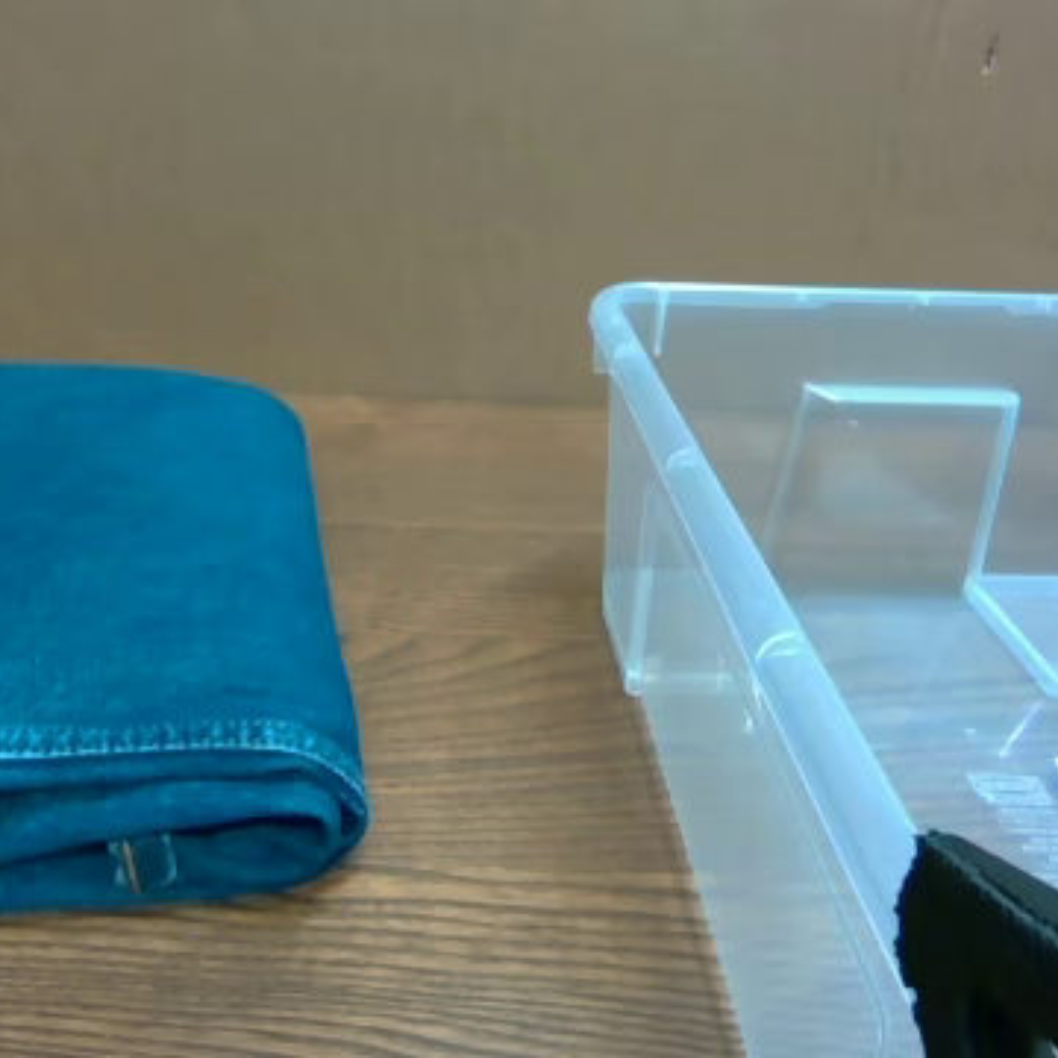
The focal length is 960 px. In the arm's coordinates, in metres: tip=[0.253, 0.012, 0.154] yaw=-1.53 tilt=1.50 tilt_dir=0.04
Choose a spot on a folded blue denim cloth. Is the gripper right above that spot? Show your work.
Folded blue denim cloth: at (27, 630)
Spot straight below the gripper: below the image
Gap right in the image: about -0.126 m
Gap up in the image: about 0.178 m
Image right, in the arm's axes = (cos(yaw), sin(yaw)) = (cos(-1.53), sin(-1.53)) = (0.041, -0.999)
Image up, in the arm's axes = (-sin(yaw), cos(yaw)) = (0.999, 0.041)
Move = gap right * image right + gap up * image up = -0.126 * (0.041, -0.999) + 0.178 * (0.999, 0.041) = (0.173, 0.133) m
Goal = tip + move = (0.253, 0.012) + (0.173, 0.133) = (0.426, 0.145) m
Length of the move = sqrt(0.173^2 + 0.133^2) = 0.218 m
Lined up (within 0.02 m)? 0.218 >= 0.02, so no
